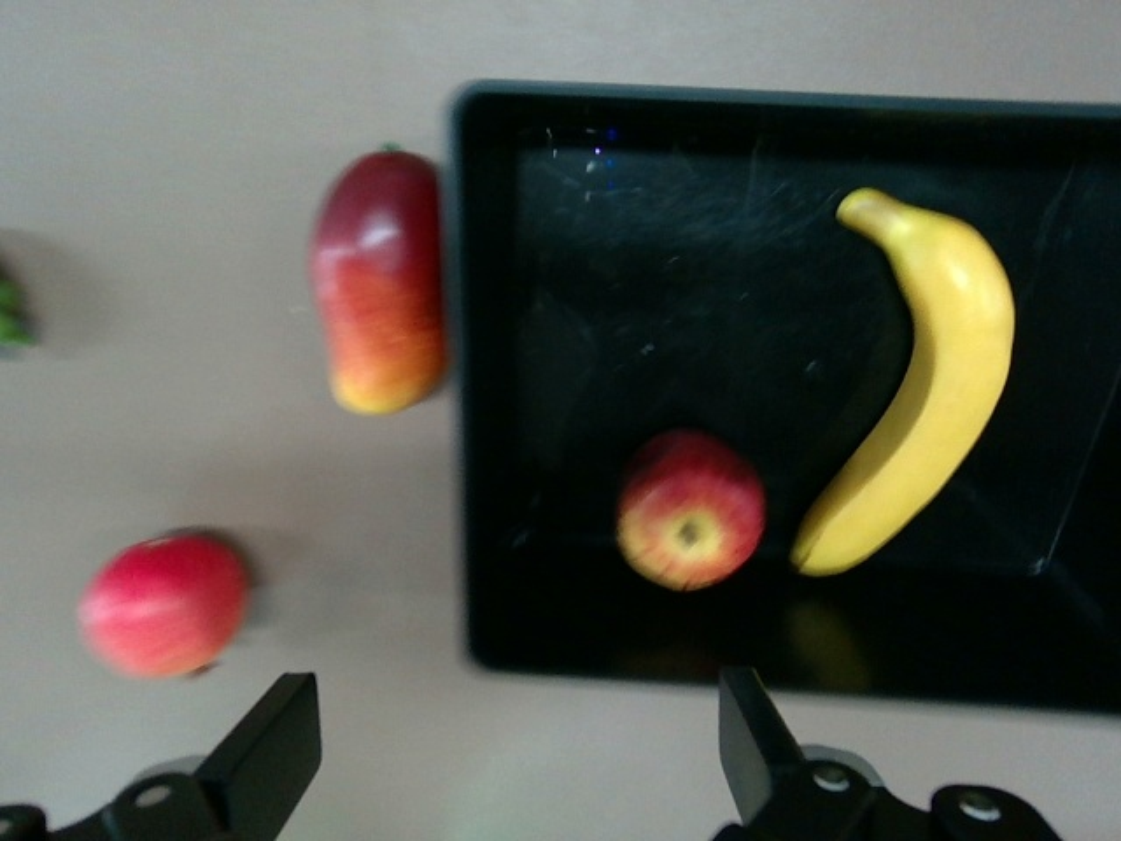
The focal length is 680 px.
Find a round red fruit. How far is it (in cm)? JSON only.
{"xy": [165, 605], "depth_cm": 35.9}
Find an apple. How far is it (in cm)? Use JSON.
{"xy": [692, 512], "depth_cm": 30.6}
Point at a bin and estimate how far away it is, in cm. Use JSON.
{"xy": [701, 298], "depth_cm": 33.0}
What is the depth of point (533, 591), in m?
0.354
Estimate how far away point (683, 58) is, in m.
0.291
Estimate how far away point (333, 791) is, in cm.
49.3
